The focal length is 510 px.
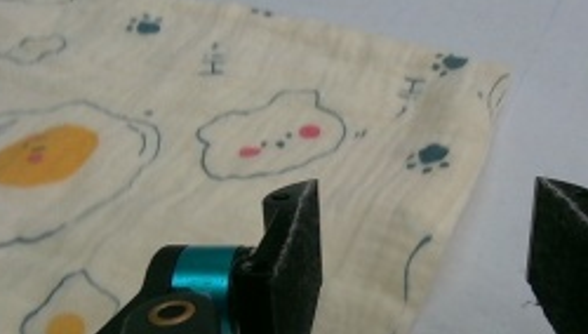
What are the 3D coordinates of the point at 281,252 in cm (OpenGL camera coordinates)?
(-0.2, -1.3, -7.6)

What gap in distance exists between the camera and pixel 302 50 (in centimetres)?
24.4

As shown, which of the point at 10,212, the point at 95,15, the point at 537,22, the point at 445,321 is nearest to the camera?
the point at 445,321

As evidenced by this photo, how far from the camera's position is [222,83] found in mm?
231

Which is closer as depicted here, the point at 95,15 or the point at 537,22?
the point at 537,22

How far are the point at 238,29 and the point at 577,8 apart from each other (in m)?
0.175

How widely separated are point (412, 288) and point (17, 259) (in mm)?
125

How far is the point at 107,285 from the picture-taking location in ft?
0.540

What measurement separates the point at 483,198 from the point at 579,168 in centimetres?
4.2

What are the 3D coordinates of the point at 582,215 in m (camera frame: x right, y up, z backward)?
(0.046, -0.008, -0.075)

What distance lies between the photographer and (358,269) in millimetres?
159

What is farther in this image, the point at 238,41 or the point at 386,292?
the point at 238,41

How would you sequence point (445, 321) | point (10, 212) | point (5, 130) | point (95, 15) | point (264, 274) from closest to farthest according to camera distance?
point (264, 274), point (445, 321), point (10, 212), point (5, 130), point (95, 15)

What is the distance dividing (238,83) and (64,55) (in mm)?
85

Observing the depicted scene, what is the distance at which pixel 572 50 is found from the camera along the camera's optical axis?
22.9cm

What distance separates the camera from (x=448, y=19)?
0.832 feet

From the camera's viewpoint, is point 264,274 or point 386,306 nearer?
point 264,274

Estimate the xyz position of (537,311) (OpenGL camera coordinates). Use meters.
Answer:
(0.073, -0.043, -0.142)

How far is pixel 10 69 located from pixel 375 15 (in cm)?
16.8

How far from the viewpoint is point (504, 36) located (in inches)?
9.48

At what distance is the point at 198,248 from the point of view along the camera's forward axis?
0.084m

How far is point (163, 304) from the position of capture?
7.0 cm
